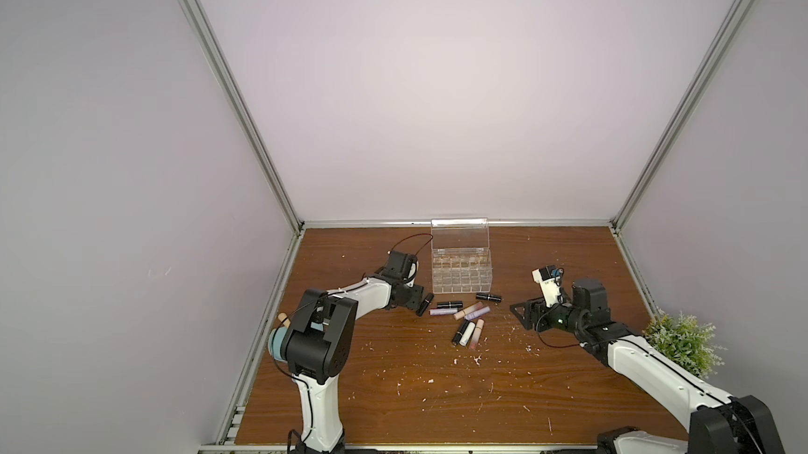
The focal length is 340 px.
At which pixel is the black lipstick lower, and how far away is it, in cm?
(463, 323), 96.7 cm
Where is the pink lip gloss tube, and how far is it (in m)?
(477, 332), 0.951 m
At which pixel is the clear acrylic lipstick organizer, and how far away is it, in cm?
(461, 255), 108.3 cm
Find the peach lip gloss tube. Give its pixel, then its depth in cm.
(459, 314), 98.4 cm
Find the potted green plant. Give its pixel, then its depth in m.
(688, 341), 0.747 m
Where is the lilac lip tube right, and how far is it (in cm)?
(483, 311), 99.1 cm
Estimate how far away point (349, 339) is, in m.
0.567
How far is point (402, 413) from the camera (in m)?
0.832
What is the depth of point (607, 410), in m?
0.827
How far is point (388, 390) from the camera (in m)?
0.864
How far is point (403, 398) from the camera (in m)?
0.850
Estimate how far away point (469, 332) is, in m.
0.948
